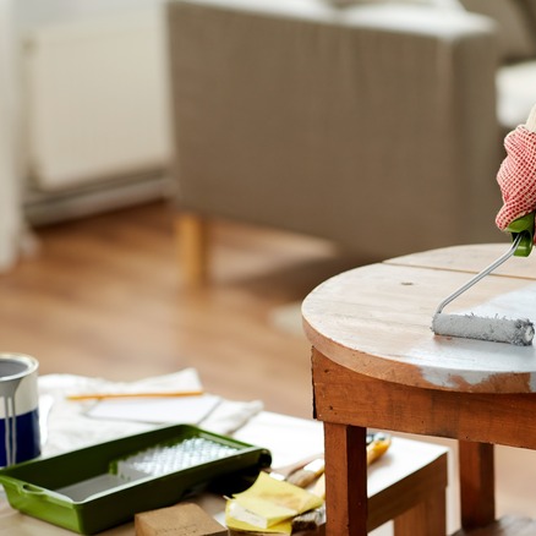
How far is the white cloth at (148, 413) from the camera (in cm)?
321.1
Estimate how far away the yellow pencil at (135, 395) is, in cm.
329.1
